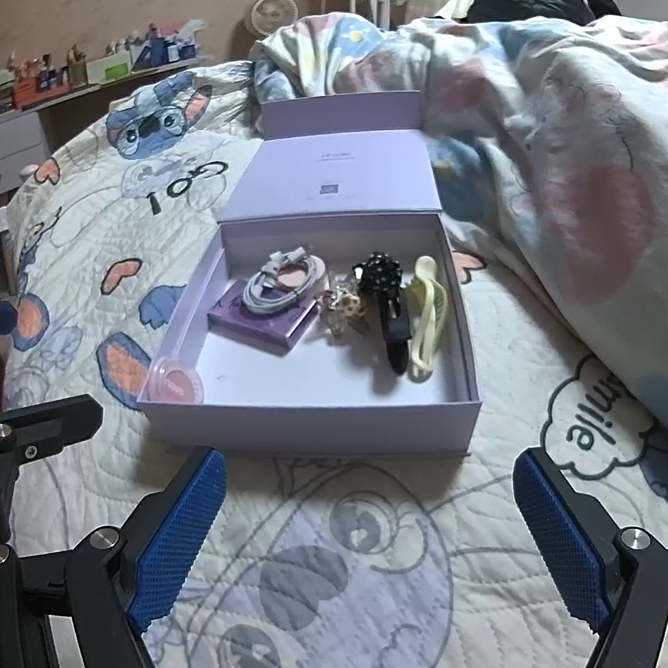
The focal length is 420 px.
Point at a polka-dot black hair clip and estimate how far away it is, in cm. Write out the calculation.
Pixel: (380, 275)
Edges: (374, 253), (402, 374)
Size in pixels = sqrt((402 - 374)^2 + (374 - 253)^2) = 124 px
Physical size ≈ 9.8 cm
Depth = focal length * physical size / size in pixels = 420 * 9.8 / 124 = 33.2 cm
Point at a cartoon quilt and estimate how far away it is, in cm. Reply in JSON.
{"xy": [396, 575], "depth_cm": 22.3}
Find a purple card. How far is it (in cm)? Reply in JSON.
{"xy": [281, 331], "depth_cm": 34.0}
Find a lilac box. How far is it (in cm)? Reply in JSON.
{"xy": [338, 179], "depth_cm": 43.4}
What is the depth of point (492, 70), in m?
0.423
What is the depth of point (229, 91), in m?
0.781
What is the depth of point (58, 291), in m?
0.411
